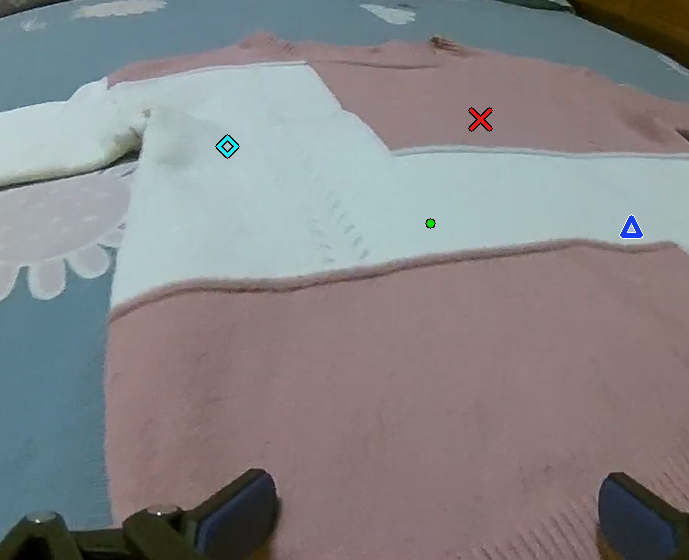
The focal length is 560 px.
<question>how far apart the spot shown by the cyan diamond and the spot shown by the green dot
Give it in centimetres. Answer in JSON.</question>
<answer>{"value_cm": 13.1}</answer>
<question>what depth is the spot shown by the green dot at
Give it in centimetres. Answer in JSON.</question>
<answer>{"value_cm": 26.5}</answer>
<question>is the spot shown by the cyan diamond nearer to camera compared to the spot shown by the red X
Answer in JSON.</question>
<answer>{"value": true}</answer>
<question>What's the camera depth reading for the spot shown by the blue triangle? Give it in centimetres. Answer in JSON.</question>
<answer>{"value_cm": 28.8}</answer>
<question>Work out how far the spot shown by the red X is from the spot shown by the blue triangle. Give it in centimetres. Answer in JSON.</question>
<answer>{"value_cm": 14.6}</answer>
